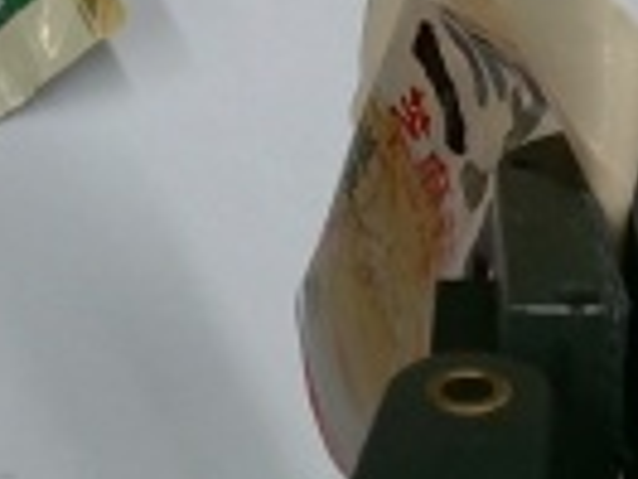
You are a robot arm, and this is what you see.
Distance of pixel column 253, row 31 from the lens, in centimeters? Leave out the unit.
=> 40.0
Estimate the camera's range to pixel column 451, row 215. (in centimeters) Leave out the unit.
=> 13.4
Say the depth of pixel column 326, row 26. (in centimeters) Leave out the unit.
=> 40.4
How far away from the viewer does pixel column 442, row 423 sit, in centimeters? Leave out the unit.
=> 6.8
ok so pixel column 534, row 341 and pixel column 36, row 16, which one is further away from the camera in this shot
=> pixel column 36, row 16
